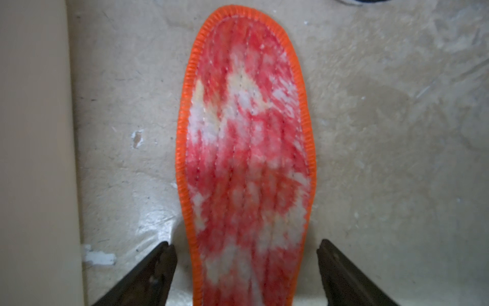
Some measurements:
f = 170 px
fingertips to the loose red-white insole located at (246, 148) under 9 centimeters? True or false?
True.
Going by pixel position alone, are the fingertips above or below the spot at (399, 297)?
Above.
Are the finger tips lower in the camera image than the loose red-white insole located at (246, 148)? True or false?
True.
